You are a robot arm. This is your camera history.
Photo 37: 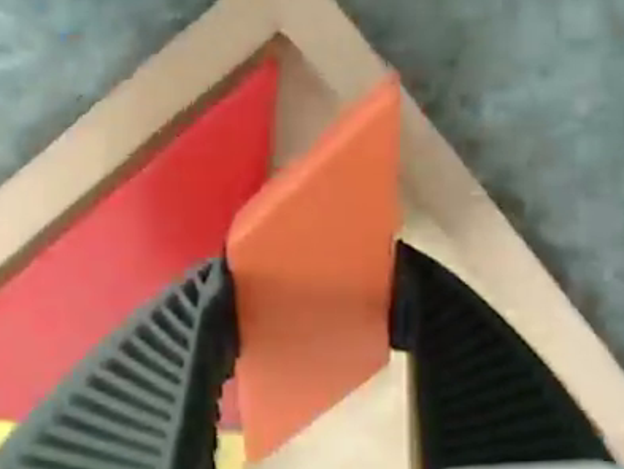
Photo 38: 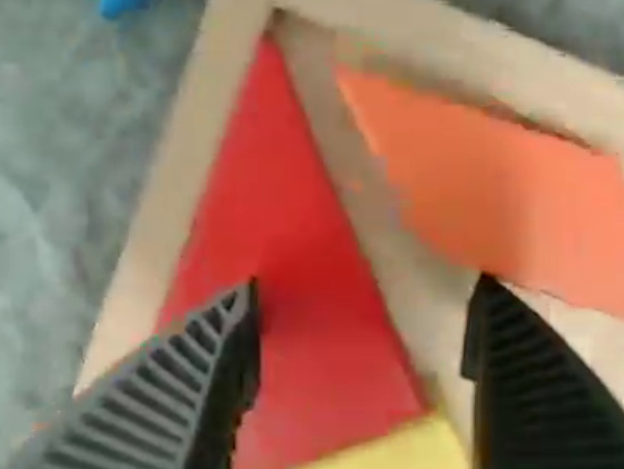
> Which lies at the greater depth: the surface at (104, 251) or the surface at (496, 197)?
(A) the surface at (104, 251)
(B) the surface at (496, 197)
A
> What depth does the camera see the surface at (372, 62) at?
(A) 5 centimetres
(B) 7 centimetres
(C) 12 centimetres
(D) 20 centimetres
C
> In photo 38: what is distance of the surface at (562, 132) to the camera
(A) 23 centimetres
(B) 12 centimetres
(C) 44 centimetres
B
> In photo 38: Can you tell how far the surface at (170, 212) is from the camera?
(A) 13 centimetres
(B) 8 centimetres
A
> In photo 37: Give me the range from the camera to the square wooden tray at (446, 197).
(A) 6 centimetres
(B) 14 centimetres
B
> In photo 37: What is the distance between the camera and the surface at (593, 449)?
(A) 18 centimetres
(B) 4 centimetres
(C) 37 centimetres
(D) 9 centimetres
D
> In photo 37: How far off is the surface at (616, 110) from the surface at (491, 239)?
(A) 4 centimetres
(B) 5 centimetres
A
